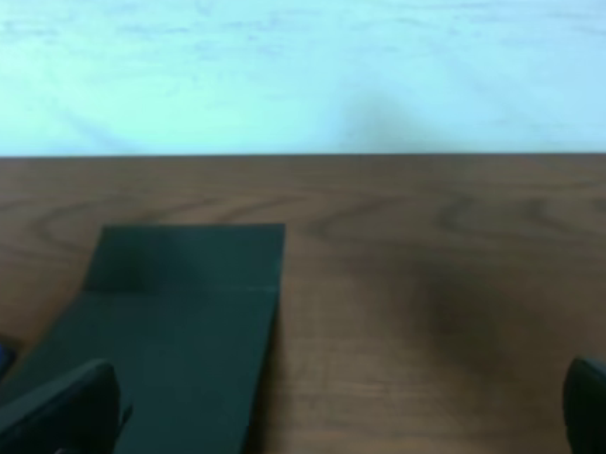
(1) How much more depth does point [160, 86] have than point [460, 10], in centimetres? Reply in plain English.
Solution: By about 9.1 centimetres.
(2) How much more depth does point [184, 79] have than point [464, 345], in centimetres? Reply in plain English.
Solution: By about 10.9 centimetres.
(3) How far off is point [546, 191] from whoever took this picture, in centimetres? Reply in plain English.
Solution: I'd estimate 47.5 centimetres.
(4) From where this photo was taken, how far away is point [291, 35], in centimetres? Reply in plain English.
Solution: Maybe 45.6 centimetres.
(5) Checking: how far is point [464, 345] from point [546, 191], in centimetres? Reply in plain English.
Solution: Straight line: 20.3 centimetres.
(6) Report the depth value at point [11, 354]. Give it in centimetres. Reply in plain English.
Solution: 44.0 centimetres from the camera.
(7) Measure point [184, 79] to point [11, 354], straight line. Give it in centimetres. Reply in plain English.
Solution: 32.0 centimetres
